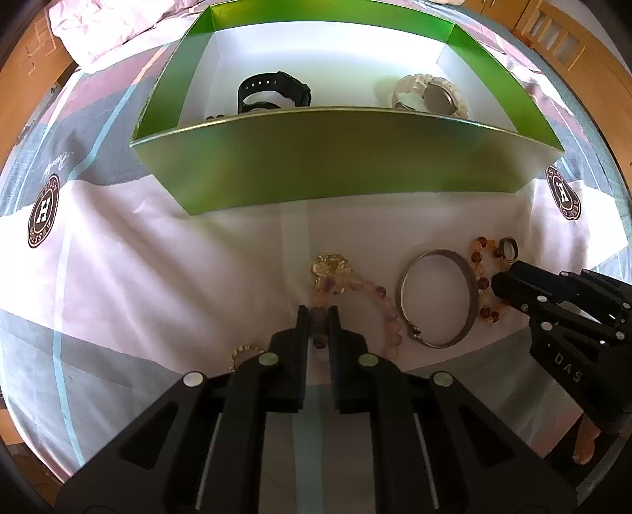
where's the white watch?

it's inside the green box, to the right of the black one.

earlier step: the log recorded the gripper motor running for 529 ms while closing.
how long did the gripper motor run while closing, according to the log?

529 ms

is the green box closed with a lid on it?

no, the box is open at the top.

For the green box at column 340, row 158 and point column 312, row 208, which is farther from the camera?

Point column 312, row 208

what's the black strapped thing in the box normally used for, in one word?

timekeeping

